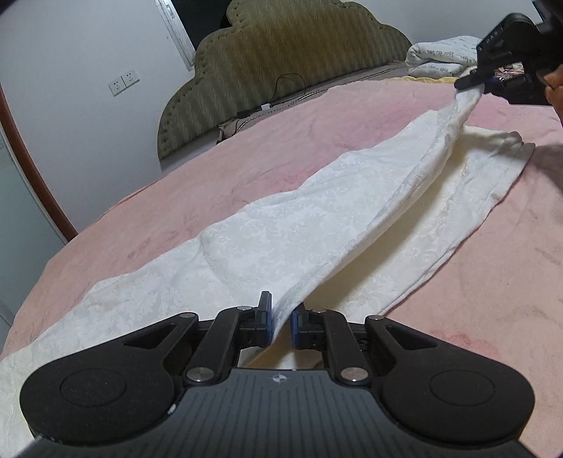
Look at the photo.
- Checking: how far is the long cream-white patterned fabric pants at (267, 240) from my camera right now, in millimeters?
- 206 millimeters
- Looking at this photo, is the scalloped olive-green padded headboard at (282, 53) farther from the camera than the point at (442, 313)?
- yes
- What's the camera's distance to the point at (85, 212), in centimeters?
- 120.3 centimeters
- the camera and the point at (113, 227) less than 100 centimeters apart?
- yes
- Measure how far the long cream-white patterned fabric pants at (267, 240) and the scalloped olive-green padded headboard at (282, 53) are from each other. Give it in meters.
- 1.406 meters
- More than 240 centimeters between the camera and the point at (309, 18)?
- no
